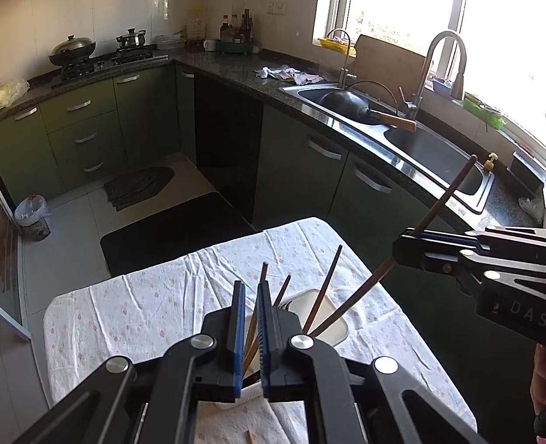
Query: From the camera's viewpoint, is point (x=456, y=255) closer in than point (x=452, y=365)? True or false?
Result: True.
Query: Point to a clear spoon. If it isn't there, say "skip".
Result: skip
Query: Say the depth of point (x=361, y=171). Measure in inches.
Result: ~28.4 in.
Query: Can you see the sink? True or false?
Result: True.
